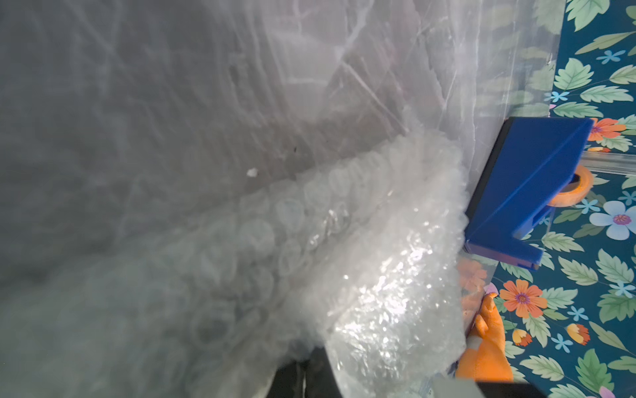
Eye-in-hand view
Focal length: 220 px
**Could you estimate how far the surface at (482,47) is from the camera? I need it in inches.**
6.7 inches.

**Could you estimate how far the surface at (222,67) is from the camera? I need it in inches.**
2.4 inches.

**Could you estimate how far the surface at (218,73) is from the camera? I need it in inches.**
2.4 inches.

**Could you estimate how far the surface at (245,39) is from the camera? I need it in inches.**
2.5 inches.

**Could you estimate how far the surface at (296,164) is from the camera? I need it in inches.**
3.3 inches.

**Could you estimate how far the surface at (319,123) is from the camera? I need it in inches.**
3.4 inches.

